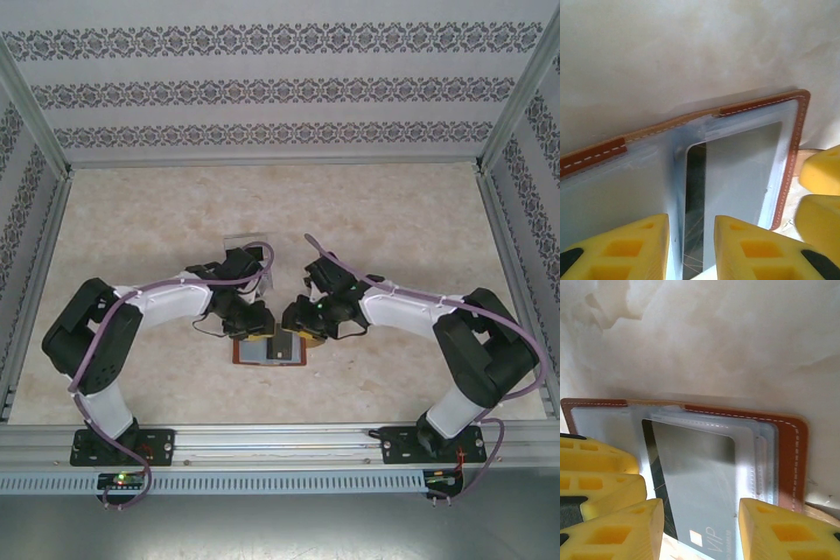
**Question:** in gripper frame, up/down to the holder at (x=595, y=193), in m?
**Answer:** 0.018 up

**Question:** How far off is the holder at (x=595, y=193) from whoever took this picture, in m?
**Answer:** 0.085

**Question:** Where is the holder at (x=595, y=193) left-right relative to the gripper fingers, and how far, in m?
**Answer:** 0.036 to the left

